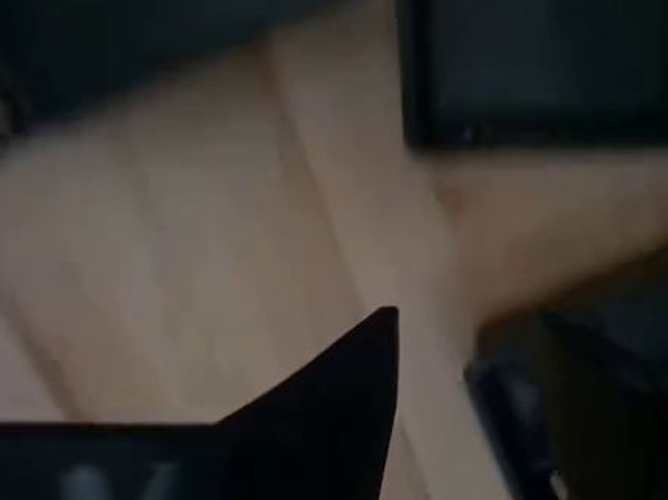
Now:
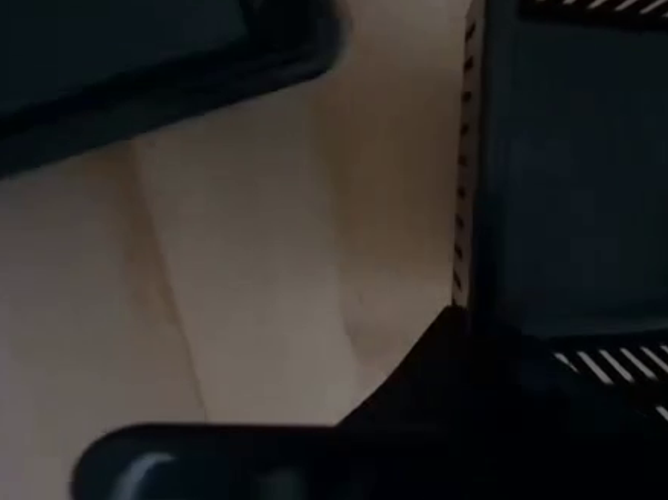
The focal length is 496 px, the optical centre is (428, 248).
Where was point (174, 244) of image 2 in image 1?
[308, 150]
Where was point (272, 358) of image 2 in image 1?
[380, 226]
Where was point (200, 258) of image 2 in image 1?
[325, 158]
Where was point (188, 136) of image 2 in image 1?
[308, 75]
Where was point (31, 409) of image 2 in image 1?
[234, 271]
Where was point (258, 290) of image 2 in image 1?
[365, 176]
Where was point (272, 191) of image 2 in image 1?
[365, 105]
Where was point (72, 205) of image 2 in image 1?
[244, 131]
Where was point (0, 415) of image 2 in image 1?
[218, 276]
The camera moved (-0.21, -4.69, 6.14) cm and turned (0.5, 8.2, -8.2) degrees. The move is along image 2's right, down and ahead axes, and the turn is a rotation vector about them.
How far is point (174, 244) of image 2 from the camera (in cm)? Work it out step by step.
Match in image 1: (308, 150)
Lens distortion: small
Corrected for the turn = (308, 150) rotated by (-0.5, -8.2, 8.2) degrees = (246, 128)
Disparity in y = 128 - 244 = -116 px
Pixels from centre = 128 - 248 = -120 px
Depth = (focal length × move down - pixels from centre × move ahead) / disparity = (496 × (-4.69) - (-120) × 6.14) / (-116) = (-2326.24 - (-736.8)) / (-116) = -1589.44 / (-116) = 13.7 cm
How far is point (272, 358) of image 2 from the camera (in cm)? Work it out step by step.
Match in image 1: (380, 226)
Lens distortion: small
Corrected for the turn = (380, 226) rotated by (-0.5, -8.2, 8.2) degrees = (311, 218)
Disparity in y = 218 - 358 = -140 px
Pixels from centre = 218 - 248 = -30 px
Depth = (focal length × move down - pixels from centre × move ahead) / disparity = (496 × (-4.69) - (-30) × 6.14) / (-140) = (-2326.24 - (-184.2)) / (-140) = -2142.04 / (-140) = 15.3 cm
